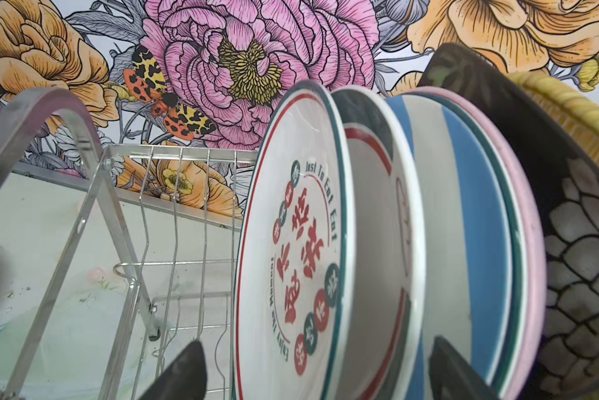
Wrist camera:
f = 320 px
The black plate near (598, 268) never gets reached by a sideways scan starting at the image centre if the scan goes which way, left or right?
left
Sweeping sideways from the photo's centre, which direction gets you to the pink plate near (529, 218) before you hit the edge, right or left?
right
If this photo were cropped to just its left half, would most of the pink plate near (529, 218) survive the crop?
no
